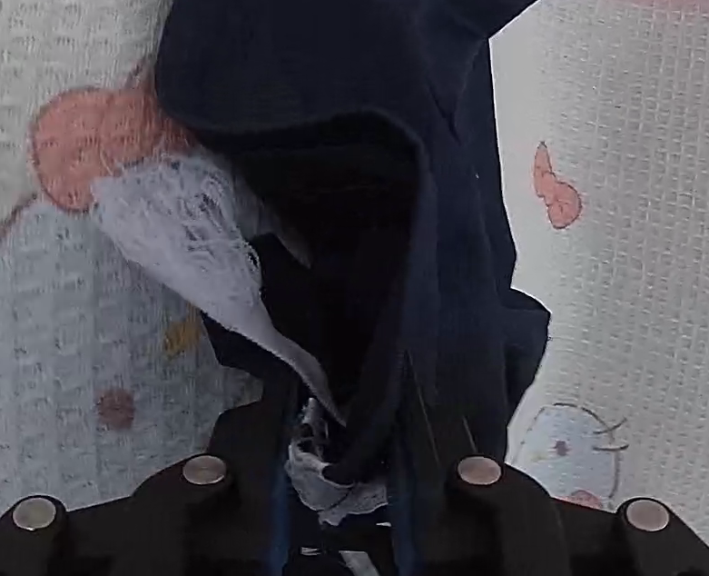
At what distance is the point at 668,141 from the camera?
299 millimetres

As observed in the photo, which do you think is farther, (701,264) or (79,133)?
(701,264)

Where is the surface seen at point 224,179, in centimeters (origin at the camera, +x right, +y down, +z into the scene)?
(-3.3, -2.7, 13.8)

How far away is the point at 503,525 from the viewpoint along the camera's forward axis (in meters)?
0.07

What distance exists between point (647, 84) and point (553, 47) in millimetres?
66

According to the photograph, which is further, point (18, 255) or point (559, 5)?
point (559, 5)

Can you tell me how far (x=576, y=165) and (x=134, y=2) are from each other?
28.7cm

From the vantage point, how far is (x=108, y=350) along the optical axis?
127mm

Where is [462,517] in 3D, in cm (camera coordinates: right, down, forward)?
(1.6, 3.4, 7.7)

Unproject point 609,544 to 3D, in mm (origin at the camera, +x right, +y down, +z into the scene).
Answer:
(38, 40, 73)

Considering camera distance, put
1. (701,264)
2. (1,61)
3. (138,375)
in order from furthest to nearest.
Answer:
(701,264) > (138,375) > (1,61)

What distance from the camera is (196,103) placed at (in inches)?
5.04

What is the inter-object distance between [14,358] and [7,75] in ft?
0.21

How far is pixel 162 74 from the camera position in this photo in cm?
12.5

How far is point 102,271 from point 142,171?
0.086ft

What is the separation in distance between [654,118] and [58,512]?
13.97 inches

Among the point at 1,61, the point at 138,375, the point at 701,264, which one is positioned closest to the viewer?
the point at 1,61

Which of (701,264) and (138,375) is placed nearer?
(138,375)

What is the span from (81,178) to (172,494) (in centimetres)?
7.9

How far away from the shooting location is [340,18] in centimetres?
12.5

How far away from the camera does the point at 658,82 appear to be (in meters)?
0.30

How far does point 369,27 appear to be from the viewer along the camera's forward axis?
0.12 metres

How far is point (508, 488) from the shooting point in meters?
0.08
